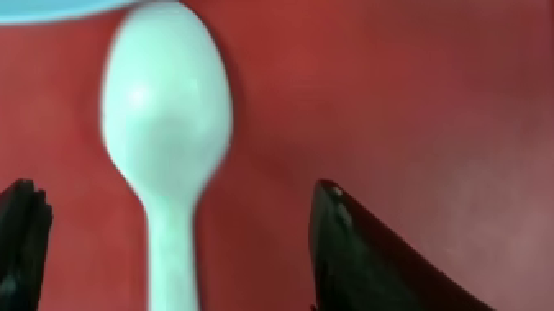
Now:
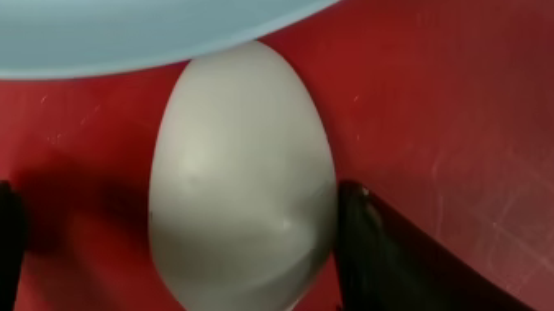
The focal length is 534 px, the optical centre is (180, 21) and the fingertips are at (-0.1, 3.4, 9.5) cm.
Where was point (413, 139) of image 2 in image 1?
[282, 59]
